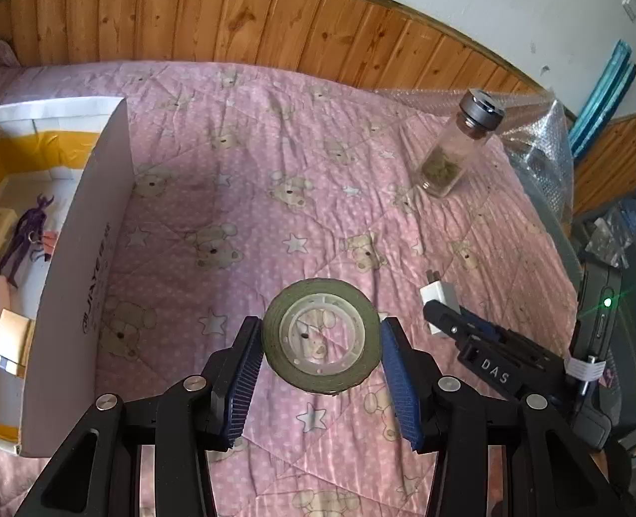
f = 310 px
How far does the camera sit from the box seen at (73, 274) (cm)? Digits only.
16.5
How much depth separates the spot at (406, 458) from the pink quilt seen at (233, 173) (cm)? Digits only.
12.9
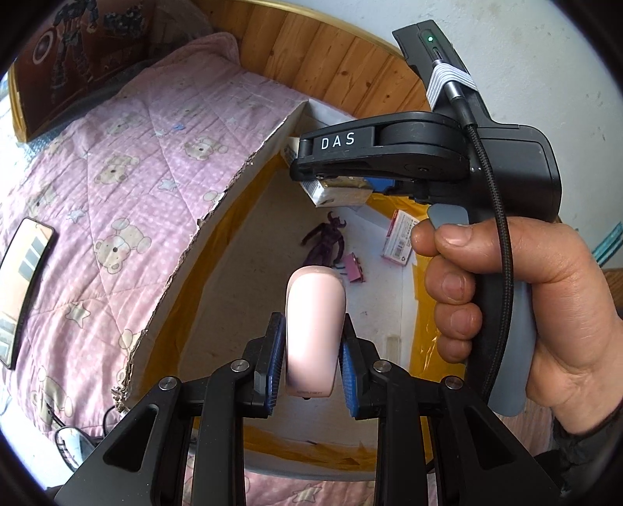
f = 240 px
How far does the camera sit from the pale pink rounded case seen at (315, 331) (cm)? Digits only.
9.0
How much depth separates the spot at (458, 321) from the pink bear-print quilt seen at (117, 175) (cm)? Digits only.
12.8
